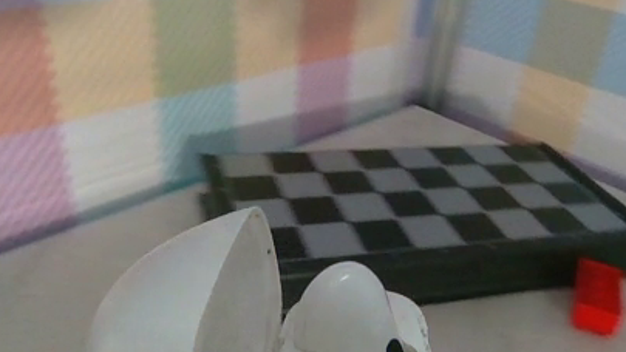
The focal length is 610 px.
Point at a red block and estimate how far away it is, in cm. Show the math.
Position in the image: (598, 304)
Edges: (575, 295), (622, 300)
Size in pixels = sqrt((622 - 575)^2 + (300 - 295)^2) = 47 px
Real size: about 3.5 cm
Distance from the camera = focal length * real size / size in pixels = 610 * 3.5 / 47 = 45.4 cm
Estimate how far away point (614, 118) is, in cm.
72.1
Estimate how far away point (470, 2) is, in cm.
79.0
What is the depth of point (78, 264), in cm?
44.7
